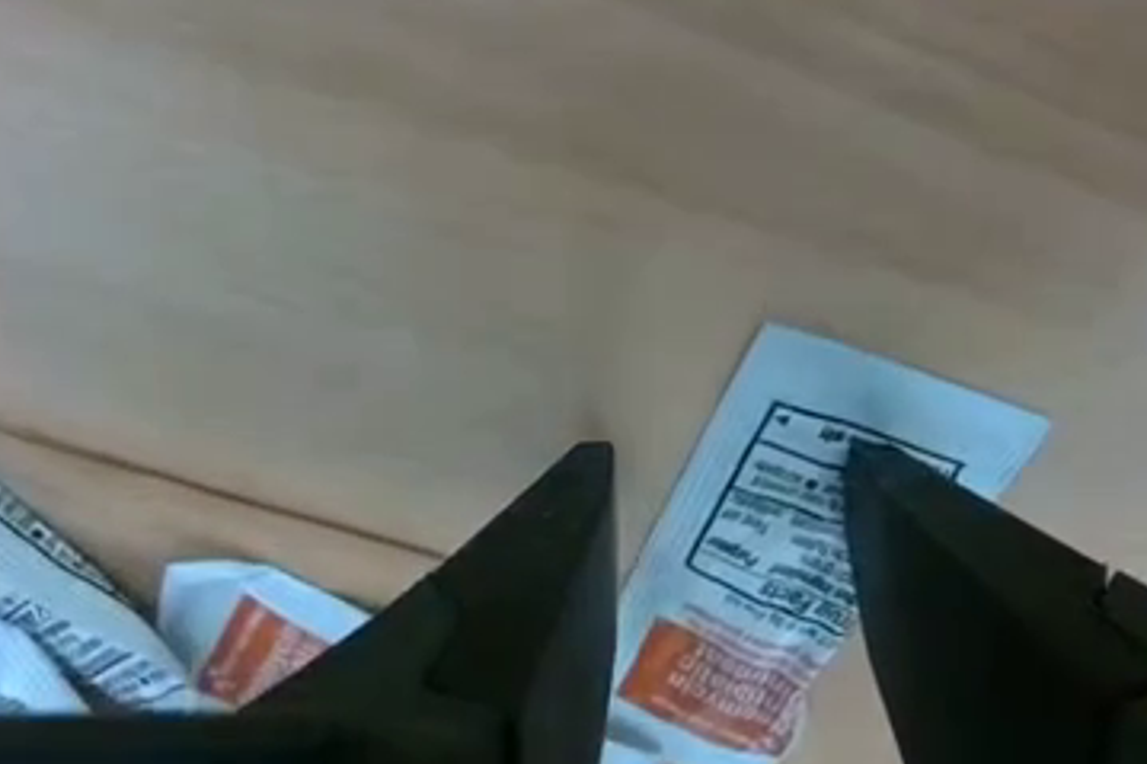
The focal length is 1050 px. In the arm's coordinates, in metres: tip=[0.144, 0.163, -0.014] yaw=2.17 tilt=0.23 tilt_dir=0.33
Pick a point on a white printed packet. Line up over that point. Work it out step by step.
White printed packet: pixel (739, 596)
Where the gripper would land: (760, 487)
Gap right in the image ~ -0.002 m
Gap up in the image ~ -0.017 m
Image right, in the arm's axes = (cos(yaw), sin(yaw)) = (cos(2.17), sin(2.17)) = (-0.564, 0.826)
Image up, in the arm's axes = (-sin(yaw), cos(yaw)) = (-0.826, -0.564)
Move = gap right * image right + gap up * image up = -0.002 * (-0.564, 0.826) + (-0.017) * (-0.826, -0.564) = (0.015, 0.008) m
Target = tip + move = (0.144, 0.163) + (0.015, 0.008) = (0.159, 0.171) m
Length of the move = sqrt(0.015**2 + 0.008**2) = 0.017 m
Lined up already (within 0.02 m)? 0.017 < 0.02, so yes
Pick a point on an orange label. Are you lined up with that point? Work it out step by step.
Orange label: pixel (704, 688)
Where the gripper would land: (760, 487)
Gap right in the image ~ -0.005 m
Gap up in the image ~ -0.033 m
Image right, in the arm's axes = (cos(yaw), sin(yaw)) = (cos(2.17), sin(2.17)) = (-0.564, 0.826)
Image up, in the arm's axes = (-sin(yaw), cos(yaw)) = (-0.826, -0.564)
Move = gap right * image right + gap up * image up = -0.005 * (-0.564, 0.826) + (-0.033) * (-0.826, -0.564) = (0.030, 0.014) m
Target = tip + move = (0.144, 0.163) + (0.030, 0.014) = (0.174, 0.177) m
Length of the move = sqrt(0.030**2 + 0.014**2) = 0.033 m
Lined up (within 0.02 m)? 0.033 >= 0.02, so no
